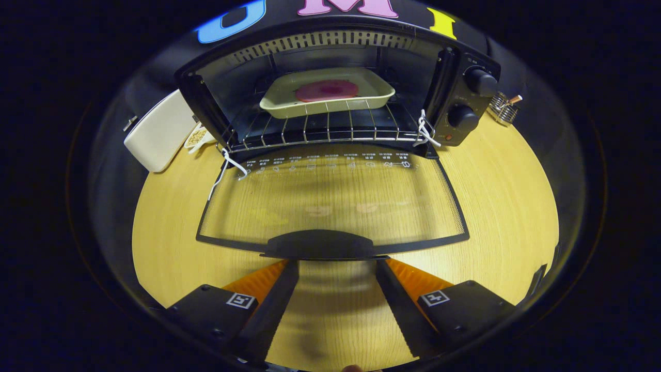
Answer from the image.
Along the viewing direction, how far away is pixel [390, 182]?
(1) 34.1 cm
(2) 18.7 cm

2

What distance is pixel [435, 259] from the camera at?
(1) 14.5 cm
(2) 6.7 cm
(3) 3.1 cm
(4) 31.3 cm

1

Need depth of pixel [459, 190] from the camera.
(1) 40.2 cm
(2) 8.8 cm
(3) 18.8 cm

3

